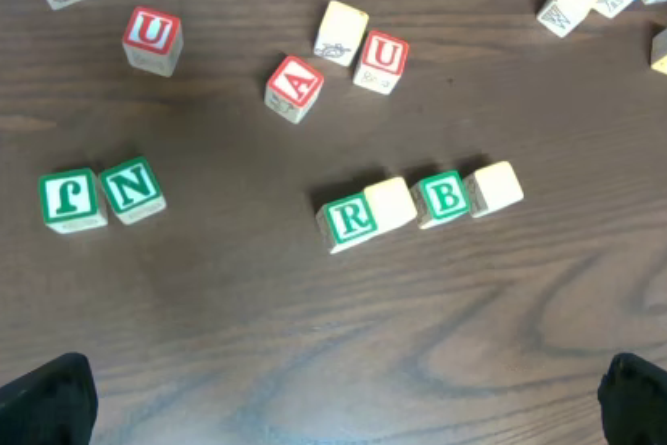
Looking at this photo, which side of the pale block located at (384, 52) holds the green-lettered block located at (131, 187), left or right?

left

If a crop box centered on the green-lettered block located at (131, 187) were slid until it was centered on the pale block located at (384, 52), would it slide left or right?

right

